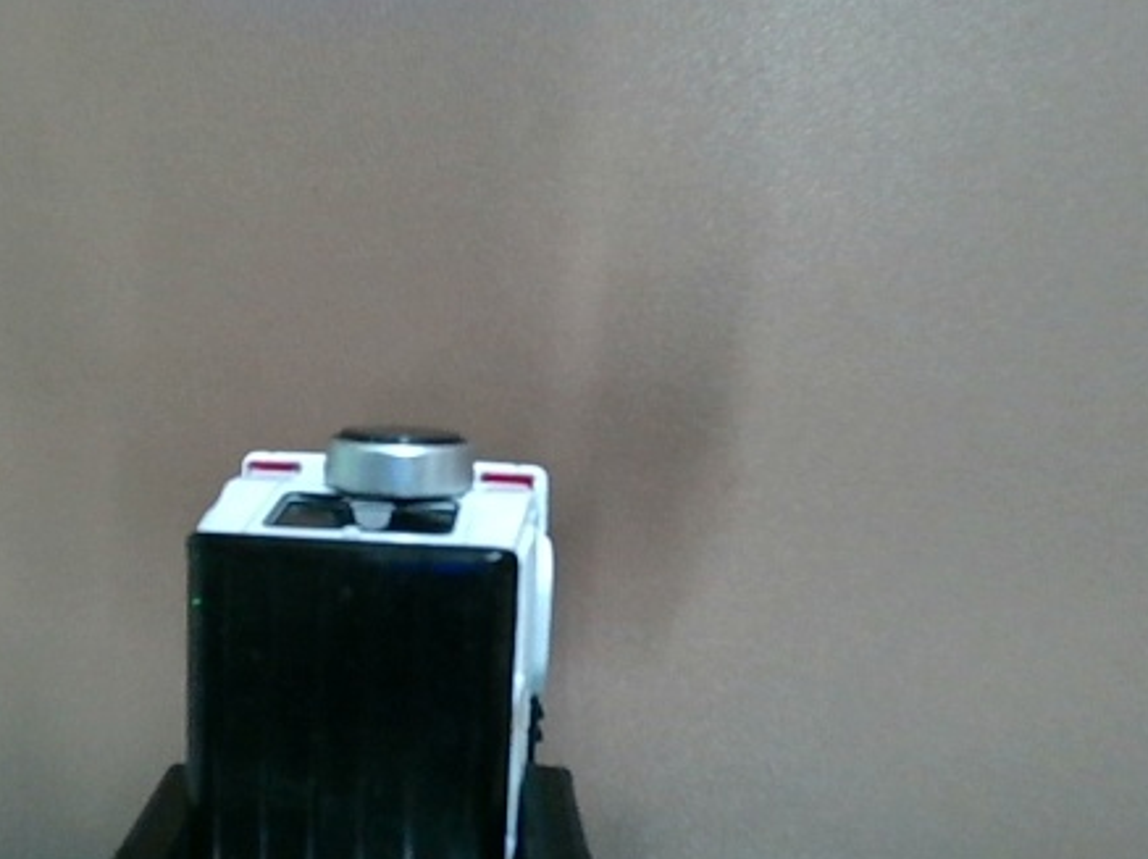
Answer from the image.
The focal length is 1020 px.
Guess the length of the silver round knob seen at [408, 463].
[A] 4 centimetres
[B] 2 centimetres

[B] 2 centimetres

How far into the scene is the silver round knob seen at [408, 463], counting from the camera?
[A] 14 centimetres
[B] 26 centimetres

[A] 14 centimetres

